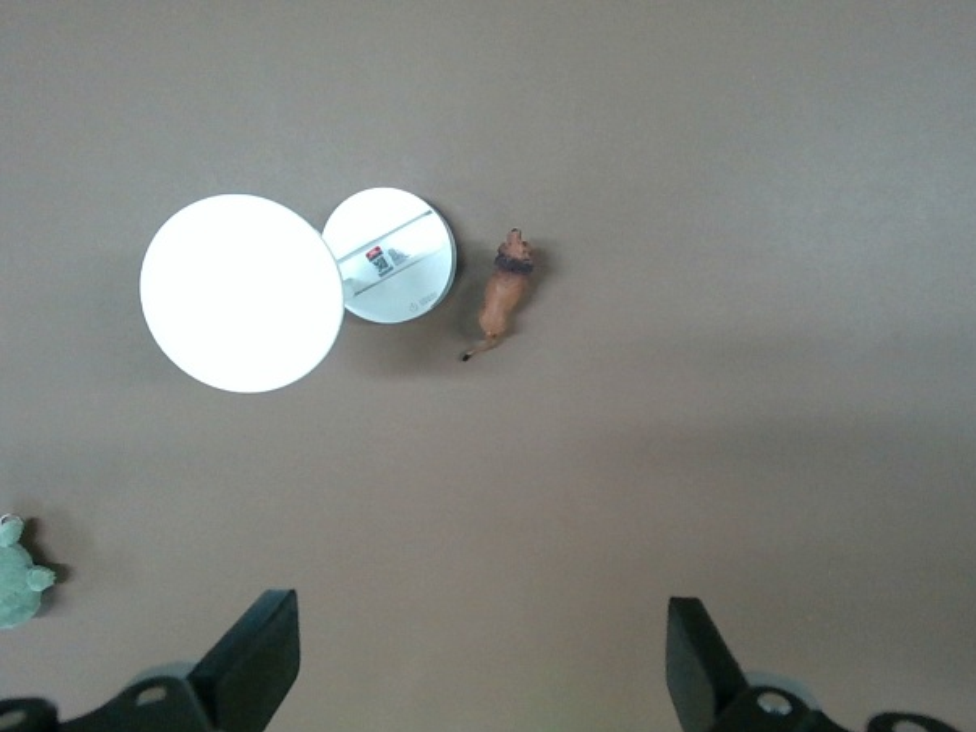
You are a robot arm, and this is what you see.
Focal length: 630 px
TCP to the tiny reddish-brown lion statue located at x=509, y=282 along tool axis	376 mm
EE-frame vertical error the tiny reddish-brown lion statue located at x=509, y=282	up 125 mm
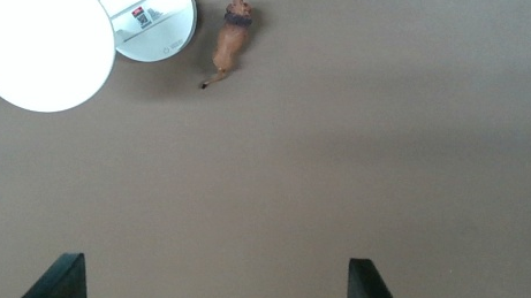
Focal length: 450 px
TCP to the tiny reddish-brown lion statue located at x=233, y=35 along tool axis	375 mm
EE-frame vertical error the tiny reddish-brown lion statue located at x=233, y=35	up 125 mm
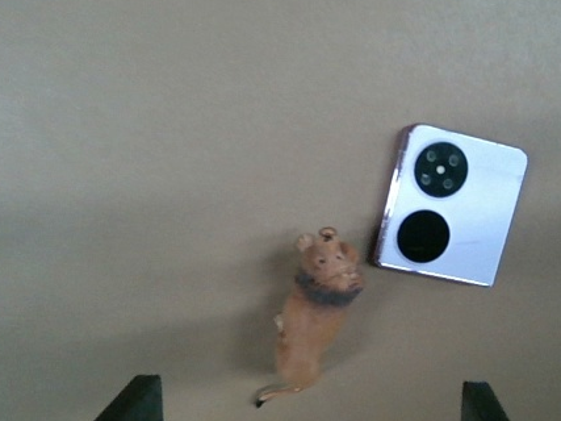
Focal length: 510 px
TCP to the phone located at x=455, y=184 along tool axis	134 mm
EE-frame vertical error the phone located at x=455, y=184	up 69 mm
